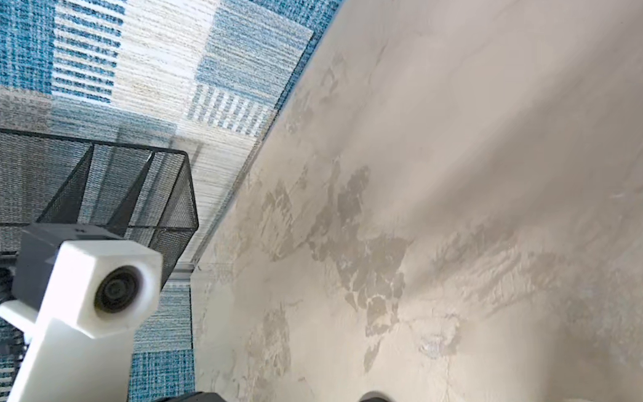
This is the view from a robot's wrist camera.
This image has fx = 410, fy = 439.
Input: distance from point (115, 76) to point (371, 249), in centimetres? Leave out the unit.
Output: 39.6
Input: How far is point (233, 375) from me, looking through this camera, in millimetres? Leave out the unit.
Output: 645
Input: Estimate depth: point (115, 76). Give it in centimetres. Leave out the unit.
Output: 56.3
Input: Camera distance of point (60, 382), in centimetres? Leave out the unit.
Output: 17.7
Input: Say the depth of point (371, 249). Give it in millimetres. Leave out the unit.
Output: 369
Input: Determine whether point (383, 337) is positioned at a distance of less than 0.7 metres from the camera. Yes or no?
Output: Yes.
